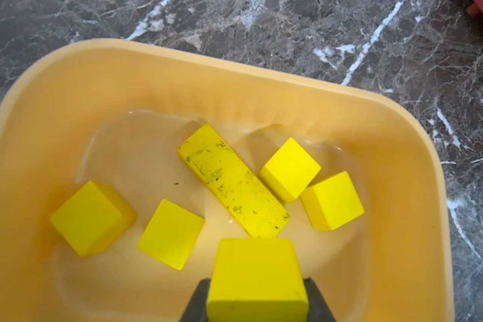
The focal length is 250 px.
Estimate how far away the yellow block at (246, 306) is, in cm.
7.4
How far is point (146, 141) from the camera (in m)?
0.190
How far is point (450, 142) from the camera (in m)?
0.240
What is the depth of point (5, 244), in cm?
12.9
